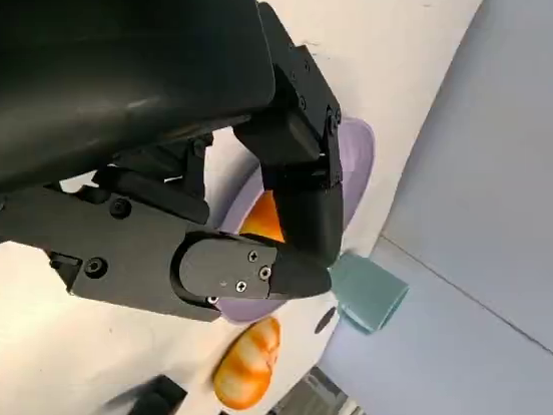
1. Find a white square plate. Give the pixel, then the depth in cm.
This image doesn't seem to have a white square plate in it.
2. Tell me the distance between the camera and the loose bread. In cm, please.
41.3 centimeters
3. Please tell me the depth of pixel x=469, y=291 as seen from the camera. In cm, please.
57.1 centimeters
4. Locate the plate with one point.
x=356, y=158
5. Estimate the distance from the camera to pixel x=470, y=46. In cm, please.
48.3 centimeters
